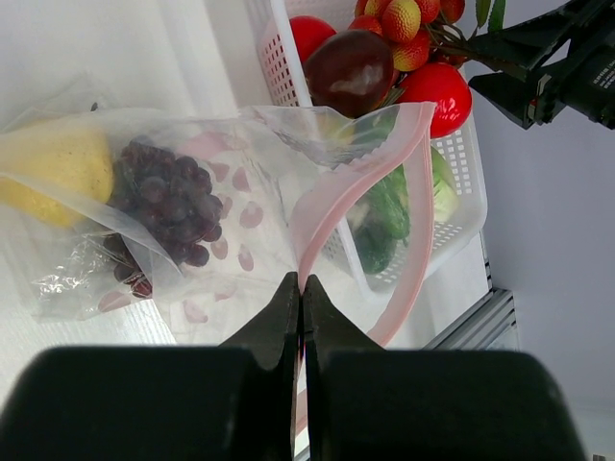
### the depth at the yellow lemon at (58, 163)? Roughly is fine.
27 cm.

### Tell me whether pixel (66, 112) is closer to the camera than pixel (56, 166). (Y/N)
N.

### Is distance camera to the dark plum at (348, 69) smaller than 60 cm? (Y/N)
Y.

